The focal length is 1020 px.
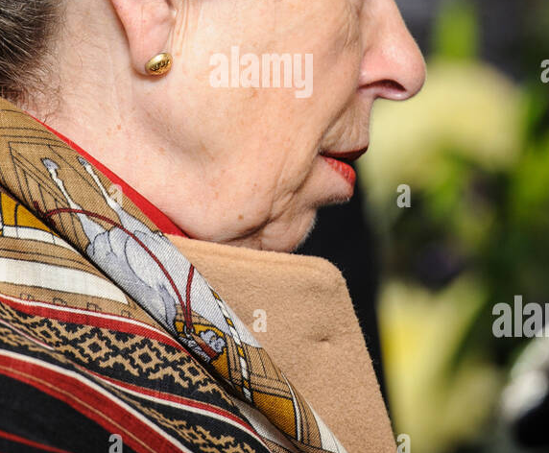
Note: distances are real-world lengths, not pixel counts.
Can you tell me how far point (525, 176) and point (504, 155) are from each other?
84mm

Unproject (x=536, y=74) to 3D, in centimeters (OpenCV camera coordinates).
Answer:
(76, -44, 296)

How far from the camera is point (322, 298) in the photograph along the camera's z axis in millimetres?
1143

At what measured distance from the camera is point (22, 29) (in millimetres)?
1018

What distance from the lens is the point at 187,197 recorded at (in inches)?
42.1

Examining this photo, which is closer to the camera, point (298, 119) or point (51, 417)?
point (51, 417)

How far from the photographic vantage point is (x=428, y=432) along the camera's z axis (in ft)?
9.54

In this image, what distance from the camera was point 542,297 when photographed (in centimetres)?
291

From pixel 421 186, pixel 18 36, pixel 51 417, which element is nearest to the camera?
pixel 51 417

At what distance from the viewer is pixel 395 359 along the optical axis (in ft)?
9.61

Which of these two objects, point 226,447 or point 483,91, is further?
point 483,91

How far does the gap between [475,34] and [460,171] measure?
56 cm

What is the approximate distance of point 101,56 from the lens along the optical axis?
1.02 metres

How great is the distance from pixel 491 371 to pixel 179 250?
2.05m

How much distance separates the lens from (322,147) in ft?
3.75

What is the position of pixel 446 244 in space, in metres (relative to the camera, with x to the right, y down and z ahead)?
(0.50, 0.05, 2.98)

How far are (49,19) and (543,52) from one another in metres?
2.26

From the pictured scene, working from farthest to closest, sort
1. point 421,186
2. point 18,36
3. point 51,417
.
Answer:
point 421,186, point 18,36, point 51,417

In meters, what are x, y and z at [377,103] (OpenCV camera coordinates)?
(0.31, -0.37, 3.08)

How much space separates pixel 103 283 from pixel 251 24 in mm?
298

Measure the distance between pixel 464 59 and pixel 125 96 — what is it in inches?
84.2

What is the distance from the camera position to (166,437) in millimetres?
904

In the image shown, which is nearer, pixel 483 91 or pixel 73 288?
pixel 73 288
